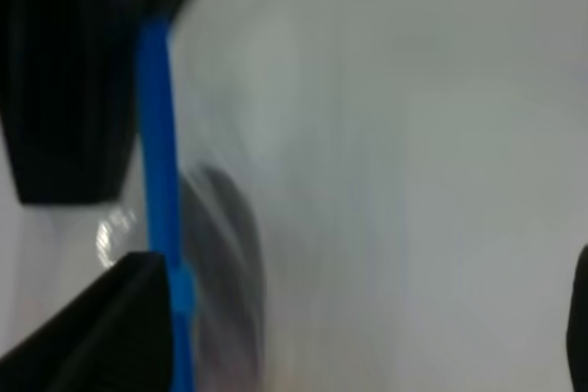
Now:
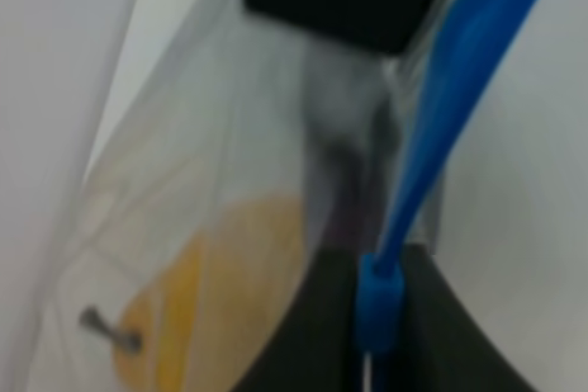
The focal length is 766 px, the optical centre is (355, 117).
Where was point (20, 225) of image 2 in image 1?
out of view
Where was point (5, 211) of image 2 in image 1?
out of view
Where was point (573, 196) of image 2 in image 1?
[309, 273]
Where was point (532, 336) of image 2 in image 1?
[313, 374]
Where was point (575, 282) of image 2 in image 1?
[324, 326]
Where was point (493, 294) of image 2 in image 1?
[288, 357]
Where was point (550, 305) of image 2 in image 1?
[316, 348]
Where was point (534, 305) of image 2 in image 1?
[309, 352]
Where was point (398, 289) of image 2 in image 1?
on the gripper
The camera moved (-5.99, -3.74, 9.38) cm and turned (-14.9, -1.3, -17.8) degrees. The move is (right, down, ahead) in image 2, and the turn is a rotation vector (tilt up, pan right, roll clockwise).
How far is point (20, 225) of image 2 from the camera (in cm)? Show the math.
Match in image 1: out of view, so can't triangulate
Estimated depth: about 32.2 cm
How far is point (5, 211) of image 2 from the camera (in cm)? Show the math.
Match in image 1: out of view, so can't triangulate
Estimated depth: about 31.9 cm
